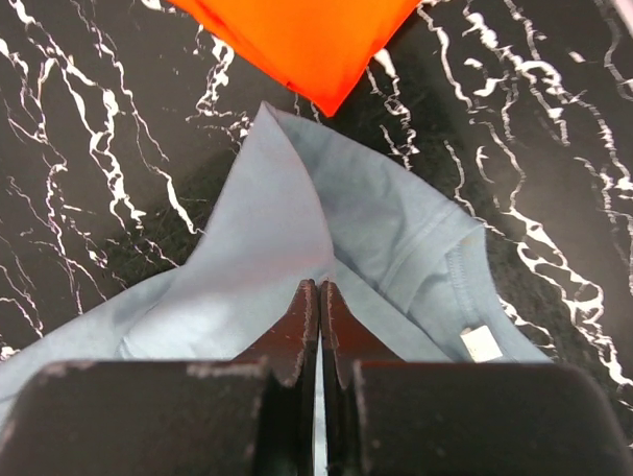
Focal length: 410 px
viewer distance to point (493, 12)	28.5 centimeters.
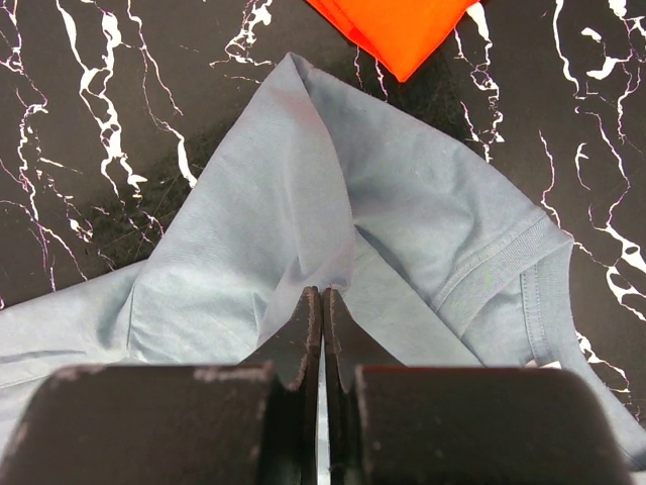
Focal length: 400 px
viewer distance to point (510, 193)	22.6 centimeters.
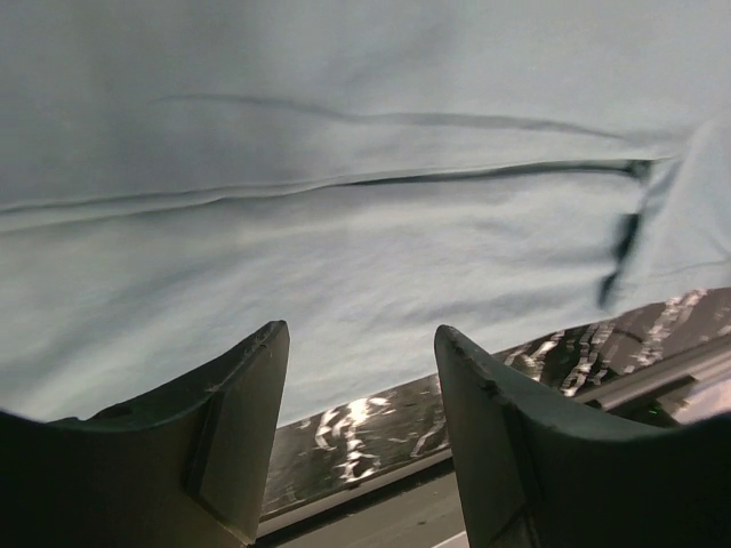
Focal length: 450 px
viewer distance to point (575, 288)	30.0 centimeters.
